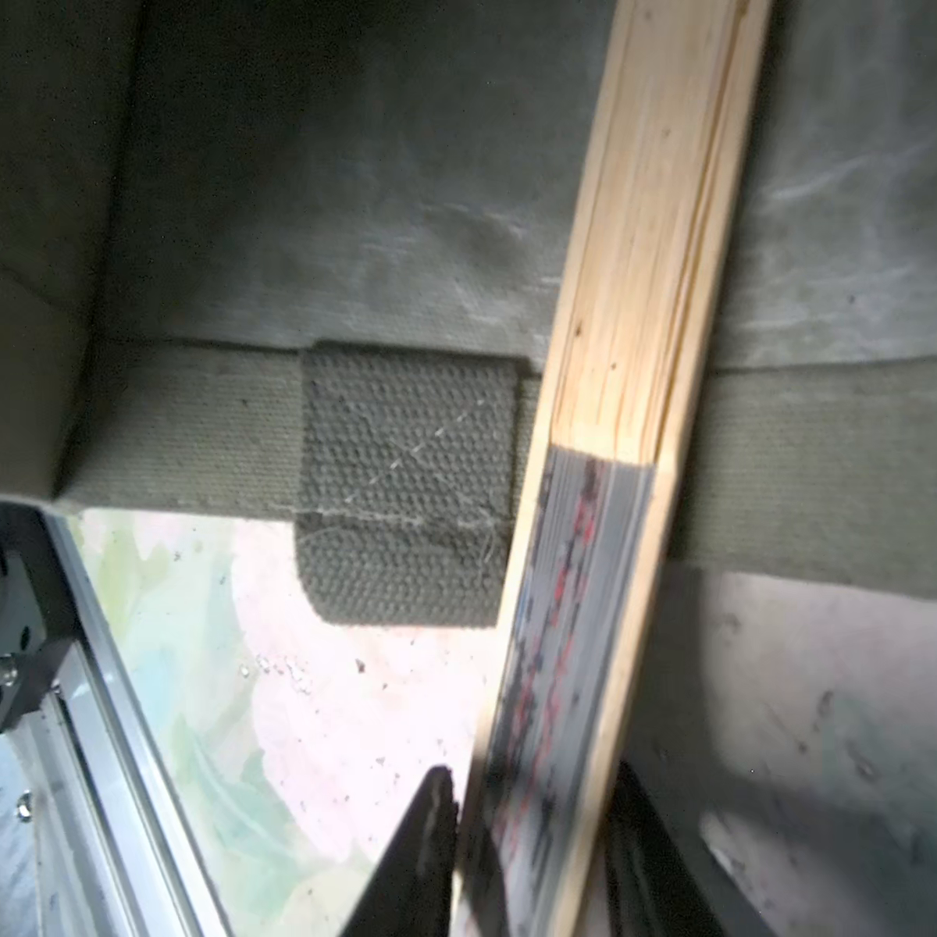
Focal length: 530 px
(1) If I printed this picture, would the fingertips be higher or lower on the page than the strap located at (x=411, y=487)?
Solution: lower
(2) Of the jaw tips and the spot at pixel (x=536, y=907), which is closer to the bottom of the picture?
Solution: the spot at pixel (x=536, y=907)
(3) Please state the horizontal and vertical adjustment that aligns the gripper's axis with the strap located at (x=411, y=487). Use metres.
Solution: left by 0.018 m / up by 0.049 m
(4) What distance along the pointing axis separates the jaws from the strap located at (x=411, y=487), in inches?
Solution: about 0.6 in
